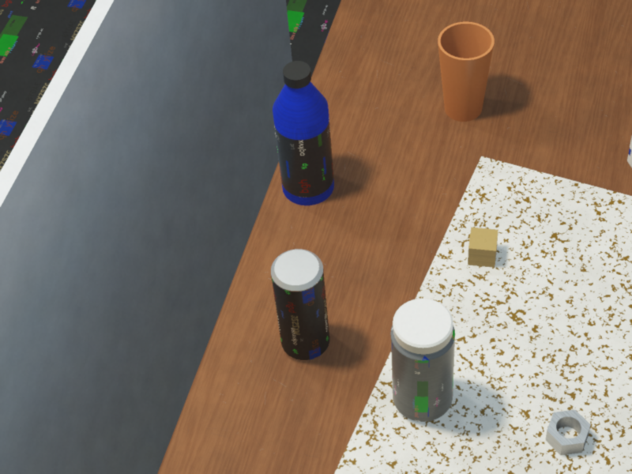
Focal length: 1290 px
<question>Camera distance of the can located at column 301, row 304 (feet)? Round it. Spell it out.</question>
<answer>four feet</answer>
<question>Guess how far the jar located at column 423, row 359 is from the lens. (Unit: feet) Round it. Spell it out.</question>
<answer>four feet</answer>
<question>Looking at this photo, what's the depth of the nut located at column 573, row 423 (feet)? Round it. Spell it out.</question>
<answer>four feet</answer>
<question>Straight-line distance, the nut located at column 573, row 423 to the can located at column 301, row 304 (feet)? Round it. Spell it out.</question>
<answer>one foot</answer>
<question>What depth does the camera see the cup located at column 464, row 72 at (feet)? Round it. Spell it out.</question>
<answer>five feet</answer>
